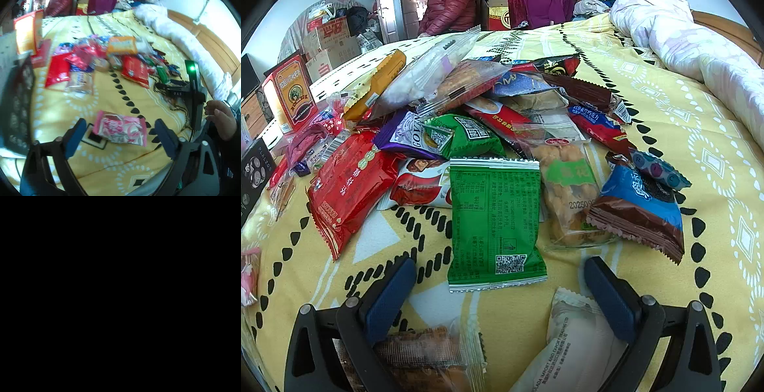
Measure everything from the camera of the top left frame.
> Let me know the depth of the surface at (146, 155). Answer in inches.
Depth: 5.1 inches.
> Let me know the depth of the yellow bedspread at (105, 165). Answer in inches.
Depth: 4.1 inches.
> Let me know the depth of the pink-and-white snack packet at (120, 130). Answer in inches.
Depth: 4.8 inches.
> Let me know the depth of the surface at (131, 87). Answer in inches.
Depth: 8.8 inches.
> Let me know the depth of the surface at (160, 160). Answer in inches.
Depth: 5.0 inches.
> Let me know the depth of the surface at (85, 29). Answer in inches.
Depth: 15.5 inches.
